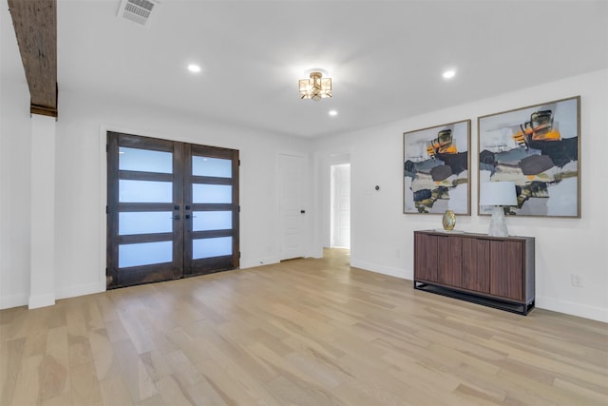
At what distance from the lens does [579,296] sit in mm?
2979

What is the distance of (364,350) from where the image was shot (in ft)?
7.43

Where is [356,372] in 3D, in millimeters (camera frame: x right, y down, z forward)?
(369, 1183, 1972)

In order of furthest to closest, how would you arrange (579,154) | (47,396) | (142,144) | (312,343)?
1. (142,144)
2. (579,154)
3. (312,343)
4. (47,396)

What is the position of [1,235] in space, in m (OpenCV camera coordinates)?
(-3.43, 0.37, 3.19)

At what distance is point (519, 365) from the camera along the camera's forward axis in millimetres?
2059

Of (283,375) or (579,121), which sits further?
(579,121)

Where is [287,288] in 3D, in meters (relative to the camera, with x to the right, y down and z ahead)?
(-0.23, 1.20, 3.95)

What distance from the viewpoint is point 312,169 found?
6301 mm

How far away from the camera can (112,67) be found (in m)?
2.95

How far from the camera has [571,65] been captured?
2.81m

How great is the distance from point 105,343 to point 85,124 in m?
2.87

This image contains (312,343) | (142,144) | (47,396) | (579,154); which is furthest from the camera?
(142,144)

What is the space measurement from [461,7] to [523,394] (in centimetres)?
260

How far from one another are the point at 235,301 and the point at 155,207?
197 cm

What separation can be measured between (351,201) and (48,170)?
4425 mm

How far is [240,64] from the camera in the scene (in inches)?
112

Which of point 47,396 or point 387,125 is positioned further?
point 387,125

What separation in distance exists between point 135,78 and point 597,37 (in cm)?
443

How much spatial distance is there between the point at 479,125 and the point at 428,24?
2.07 m

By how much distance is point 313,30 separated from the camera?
2.26 m

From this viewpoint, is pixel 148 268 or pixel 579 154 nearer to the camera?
pixel 579 154

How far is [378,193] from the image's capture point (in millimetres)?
4957
